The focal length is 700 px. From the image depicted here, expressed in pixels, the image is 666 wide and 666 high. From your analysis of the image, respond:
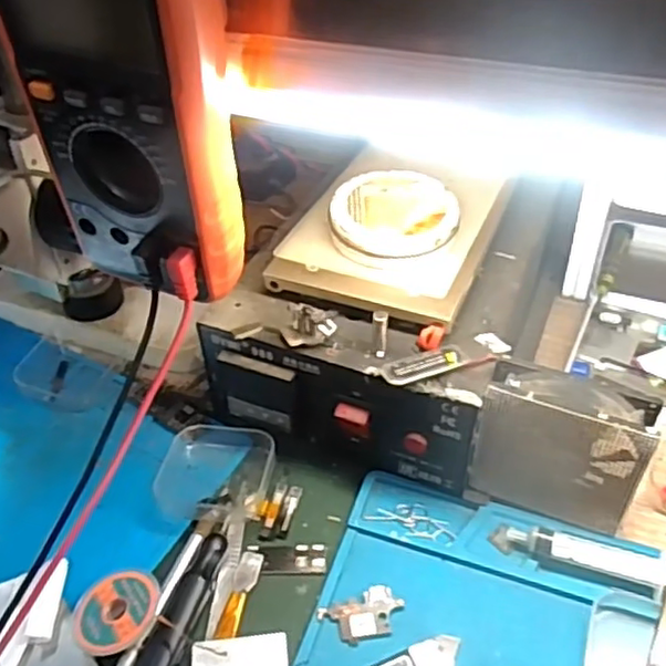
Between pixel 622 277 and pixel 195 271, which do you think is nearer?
pixel 195 271

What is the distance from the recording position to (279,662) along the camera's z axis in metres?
0.341

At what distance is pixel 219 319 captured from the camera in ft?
1.322

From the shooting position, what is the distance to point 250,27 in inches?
11.16

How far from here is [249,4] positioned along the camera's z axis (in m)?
0.279

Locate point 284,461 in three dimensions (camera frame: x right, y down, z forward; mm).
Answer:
(-29, 78, 429)

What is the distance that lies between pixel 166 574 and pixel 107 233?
181 mm

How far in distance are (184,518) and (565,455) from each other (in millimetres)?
210

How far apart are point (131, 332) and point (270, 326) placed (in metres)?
0.145

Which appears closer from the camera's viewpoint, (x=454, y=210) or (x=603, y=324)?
(x=454, y=210)

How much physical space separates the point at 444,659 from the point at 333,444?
0.129 m

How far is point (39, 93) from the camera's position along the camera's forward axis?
0.278 meters

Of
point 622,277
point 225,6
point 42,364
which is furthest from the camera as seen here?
point 622,277

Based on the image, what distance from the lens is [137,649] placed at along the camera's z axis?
34.3cm

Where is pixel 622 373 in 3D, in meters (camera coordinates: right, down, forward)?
(0.193, 0.027, 0.482)

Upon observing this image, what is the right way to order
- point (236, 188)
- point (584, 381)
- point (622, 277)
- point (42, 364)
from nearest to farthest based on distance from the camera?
point (236, 188), point (584, 381), point (42, 364), point (622, 277)

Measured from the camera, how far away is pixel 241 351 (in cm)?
39.8

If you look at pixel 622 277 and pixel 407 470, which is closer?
pixel 407 470

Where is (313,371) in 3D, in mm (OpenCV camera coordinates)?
(-11, 21, 385)

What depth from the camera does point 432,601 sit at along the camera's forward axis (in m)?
0.364

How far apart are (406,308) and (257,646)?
0.612ft

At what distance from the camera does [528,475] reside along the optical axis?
381 mm

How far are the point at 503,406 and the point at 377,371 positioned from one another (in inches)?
2.56
